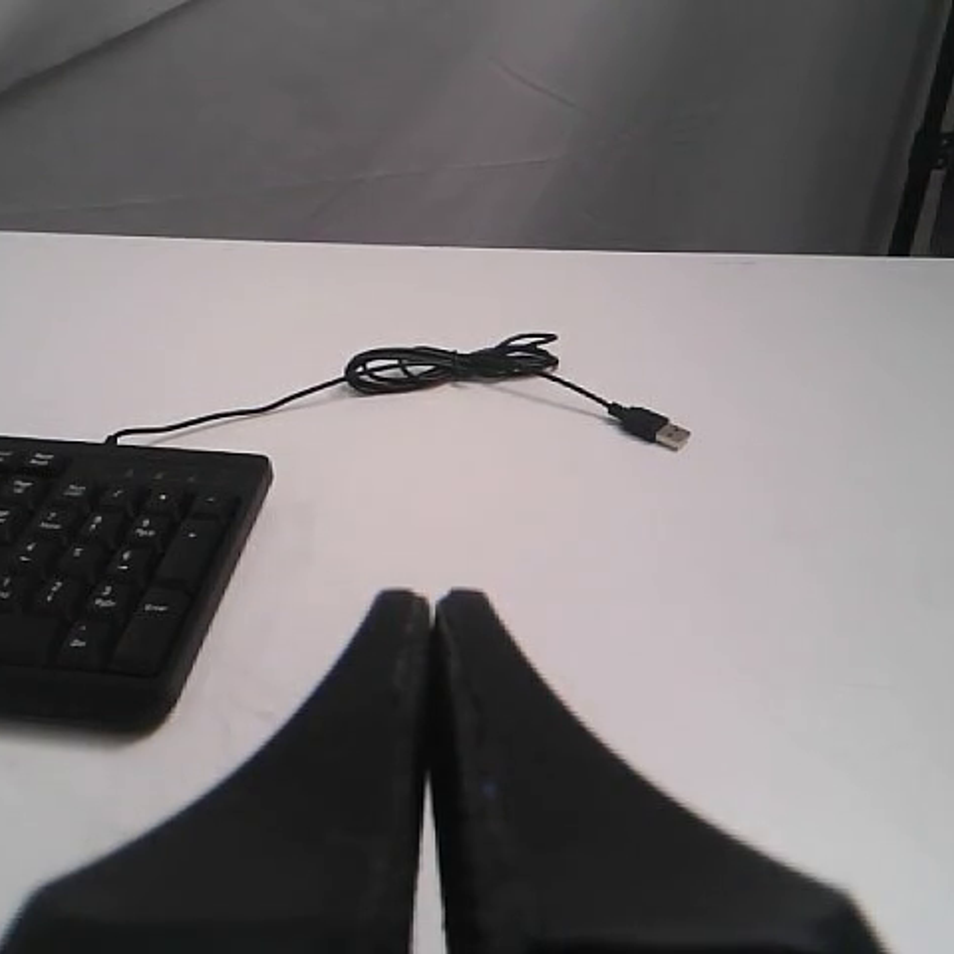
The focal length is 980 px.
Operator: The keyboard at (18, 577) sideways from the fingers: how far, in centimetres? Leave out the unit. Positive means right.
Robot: -14.6
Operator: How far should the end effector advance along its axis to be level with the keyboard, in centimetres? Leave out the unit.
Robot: 22.2
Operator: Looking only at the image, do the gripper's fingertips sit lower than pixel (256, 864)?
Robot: no
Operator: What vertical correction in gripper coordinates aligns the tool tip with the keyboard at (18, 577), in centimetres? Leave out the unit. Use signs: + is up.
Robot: -10.1
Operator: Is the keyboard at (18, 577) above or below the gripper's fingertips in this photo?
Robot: above
